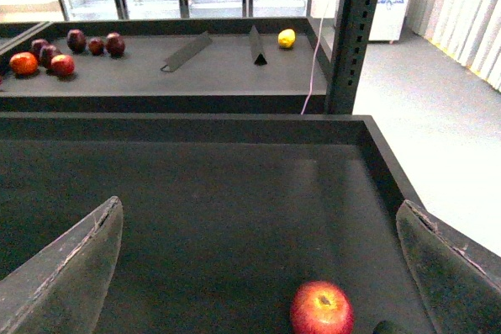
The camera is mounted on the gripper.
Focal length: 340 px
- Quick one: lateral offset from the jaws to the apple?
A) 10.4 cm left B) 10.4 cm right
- B
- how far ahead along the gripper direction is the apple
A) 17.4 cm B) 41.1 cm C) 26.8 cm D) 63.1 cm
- A
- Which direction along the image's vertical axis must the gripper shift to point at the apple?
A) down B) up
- A
